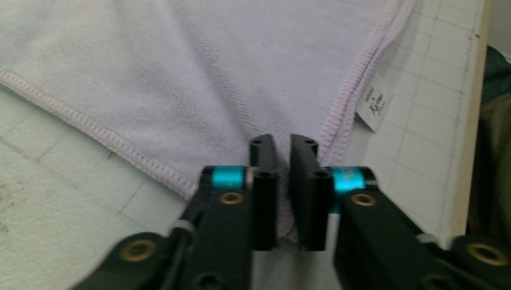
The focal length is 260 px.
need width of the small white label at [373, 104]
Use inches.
About 0.5 inches, judging by the image.
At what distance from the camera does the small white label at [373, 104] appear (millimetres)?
It's 136 millimetres away.
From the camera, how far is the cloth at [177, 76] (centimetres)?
The camera is 13.4 centimetres from the cloth at [177, 76].
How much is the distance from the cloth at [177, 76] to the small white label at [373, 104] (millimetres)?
It's about 102 millimetres.
